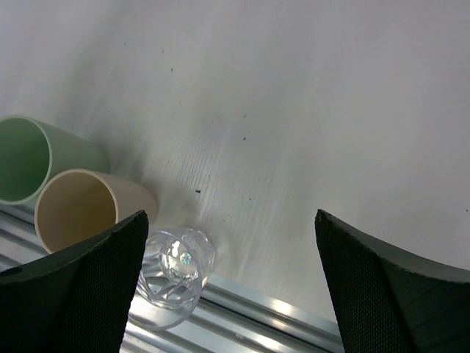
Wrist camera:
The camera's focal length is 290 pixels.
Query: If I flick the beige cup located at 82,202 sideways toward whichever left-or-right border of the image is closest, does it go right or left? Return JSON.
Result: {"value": "left"}
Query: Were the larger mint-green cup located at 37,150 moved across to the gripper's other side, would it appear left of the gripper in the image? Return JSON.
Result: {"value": "no"}
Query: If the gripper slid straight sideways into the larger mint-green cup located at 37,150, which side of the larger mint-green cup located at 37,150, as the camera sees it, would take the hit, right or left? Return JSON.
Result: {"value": "right"}
